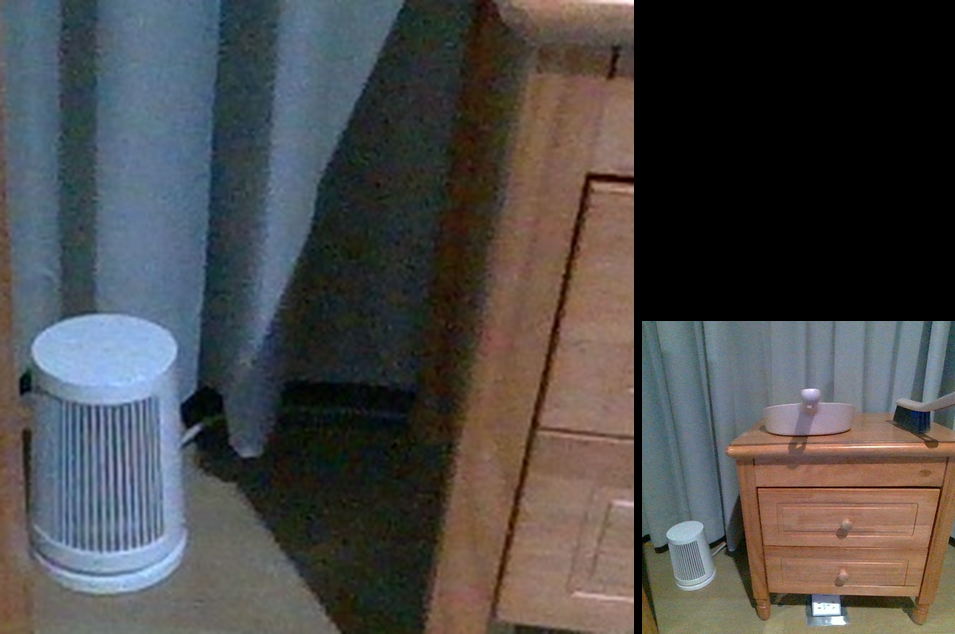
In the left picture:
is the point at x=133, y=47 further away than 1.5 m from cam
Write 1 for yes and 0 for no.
0
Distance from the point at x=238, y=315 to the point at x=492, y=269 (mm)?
420 mm.
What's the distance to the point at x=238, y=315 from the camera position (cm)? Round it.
101 cm.
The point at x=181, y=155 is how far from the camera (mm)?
901 mm.
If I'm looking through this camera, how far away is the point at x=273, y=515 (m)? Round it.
1.01 m.
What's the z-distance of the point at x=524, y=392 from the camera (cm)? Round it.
64 cm.
